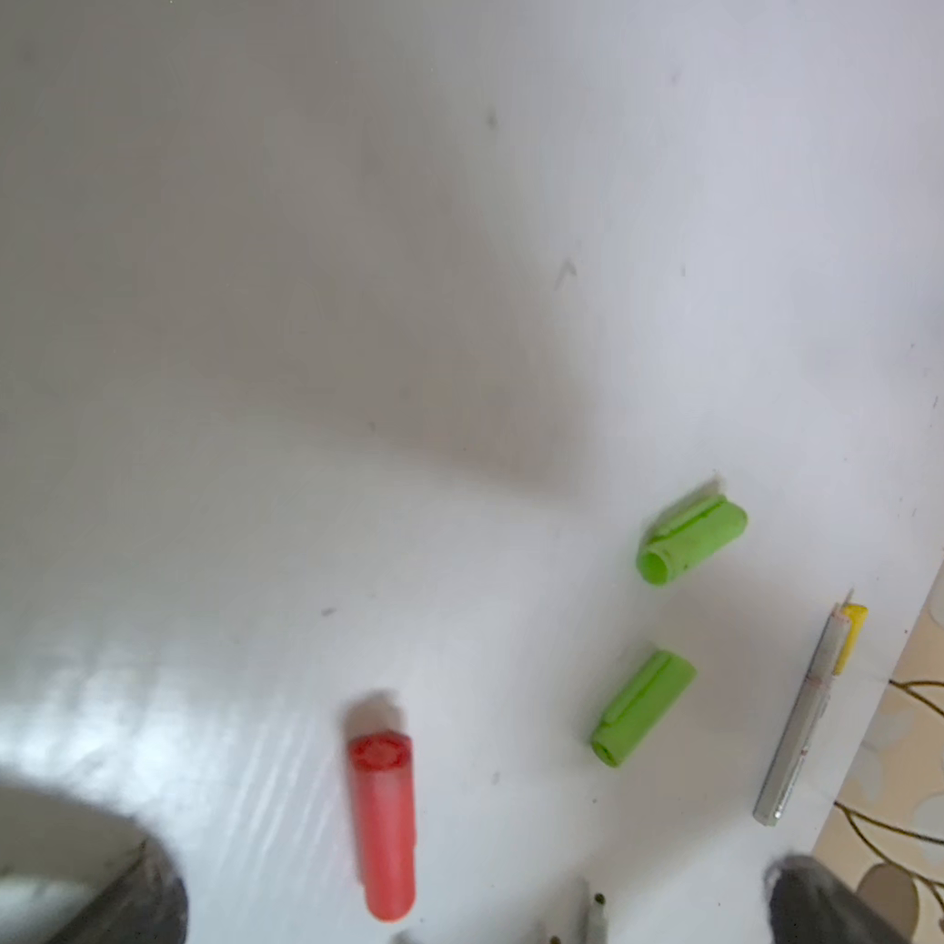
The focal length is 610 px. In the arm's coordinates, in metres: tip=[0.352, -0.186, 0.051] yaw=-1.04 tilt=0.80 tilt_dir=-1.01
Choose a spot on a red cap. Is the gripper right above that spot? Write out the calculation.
Red cap: at (381, 756)
Where the gripper would land: (377, 791)
Gap right in the picture: about 0.003 m
Gap up in the picture: about 0.005 m
Picture right, in the arm's axes = (cos(yaw), sin(yaw)) = (cos(-1.04), sin(-1.04)) = (0.506, -0.862)
Picture up, in the arm's axes = (-sin(yaw), cos(yaw)) = (0.862, 0.506)
Move = gap right * picture right + gap up * picture up = 0.003 * (0.506, -0.862) + 0.005 * (0.862, 0.506) = (0.006, 0.000) m
Goal = tip + move = (0.352, -0.186) + (0.006, 0.000) = (0.358, -0.186) m
Distance to move = sqrt(0.006^2 + 0.000^2) = 0.006 m
Lined up (within 0.02 m)? 0.006 < 0.02, so yes
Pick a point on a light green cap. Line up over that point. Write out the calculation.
Light green cap: at (641, 702)
Where the gripper would land: (377, 791)
Gap right in the picture: about 0.094 m
Gap up in the picture: about -0.033 m, ignoring height (the point only appears above the landing spot because of the viewpoint)
Picture right, in the arm's axes = (cos(yaw), sin(yaw)) = (cos(-1.04), sin(-1.04)) = (0.506, -0.862)
Picture up, in the arm's axes = (-sin(yaw), cos(yaw)) = (0.862, 0.506)
Move = gap right * picture right + gap up * picture up = 0.094 * (0.506, -0.862) + (-0.033) * (0.862, 0.506) = (0.019, -0.098) m
Goal = tip + move = (0.352, -0.186) + (0.019, -0.098) = (0.371, -0.284) m
Distance to move = sqrt(0.019^2 + (-0.098)^2) = 0.100 m
Lined up before moving (within 0.02 m)? 0.100 >= 0.02, so no
